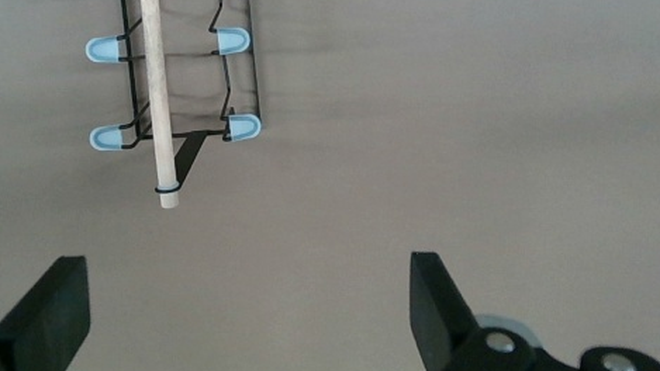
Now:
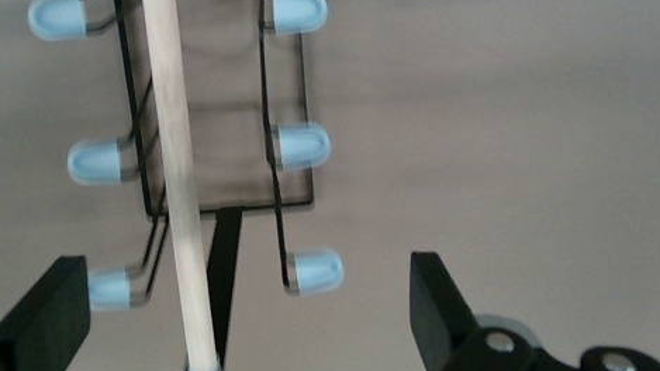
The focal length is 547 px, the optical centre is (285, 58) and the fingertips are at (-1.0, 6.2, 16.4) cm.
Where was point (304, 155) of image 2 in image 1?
[233, 47]
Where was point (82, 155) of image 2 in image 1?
[94, 44]
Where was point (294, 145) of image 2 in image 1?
[226, 39]
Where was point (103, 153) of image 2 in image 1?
[108, 44]
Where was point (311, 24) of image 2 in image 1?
out of view
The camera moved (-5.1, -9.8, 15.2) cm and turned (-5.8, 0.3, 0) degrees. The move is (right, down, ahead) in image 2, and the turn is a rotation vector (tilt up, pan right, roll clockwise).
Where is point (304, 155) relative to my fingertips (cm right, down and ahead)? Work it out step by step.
Match in image 1: (233, 47)
Lens distortion: small
Corrected for the turn = (233, 47) rotated by (5.8, -0.3, 0) degrees = (230, -9)
Shift in y = -9 - 155 = -164 px
Pixels from centre = -9 - 58 = -67 px
Depth = (focal length · move down - pixels from centre · move ahead) / shift = (547 · (-9.8) - (-67) · 15.2) / (-164) = (-5360.6 - (-1018.4)) / (-164) = -4342.2 / (-164) = 26.5 cm
Right of the camera = (x - centre x) · depth / focal length = (304 - 285) · 26.5 / 547 = 0.9 cm
Down from the camera = (y - centre y) · depth / focal length = (155 - 58) · 26.5 / 547 = 4.7 cm
Offset = (right, down, depth) - fingertips = (0.9, 4.7, 26.5) - (-1.0, 6.2, 16.4) = (1.9, -1.5, 10.1) cm
Would closing now pinch that exact spot? no
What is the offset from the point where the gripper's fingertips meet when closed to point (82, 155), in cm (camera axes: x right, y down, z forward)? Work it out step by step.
Match in image 1: (94, 44)
Lens distortion: small
Corrected for the turn = (94, 44) rotated by (5.8, -0.3, 0) degrees = (89, -12)
Shift in y = -12 - 155 = -167 px
Pixels from centre = -12 - 58 = -70 px
Depth = (focal length · move down - pixels from centre · move ahead) / shift = (547 · (-9.8) - (-70) · 15.2) / (-167) = (-5360.6 - (-1064)) / (-167) = -4296.6 / (-167) = 25.7 cm
Right of the camera = (x - centre x) · depth / focal length = (82 - 285) · 25.7 / 547 = -9.5 cm
Down from the camera = (y - centre y) · depth / focal length = (155 - 58) · 25.7 / 547 = 4.6 cm
Offset = (right, down, depth) - fingertips = (-9.5, 4.6, 25.7) - (-1.0, 6.2, 16.4) = (-8.5, -1.6, 9.3) cm
Would closing now pinch that exact spot? no
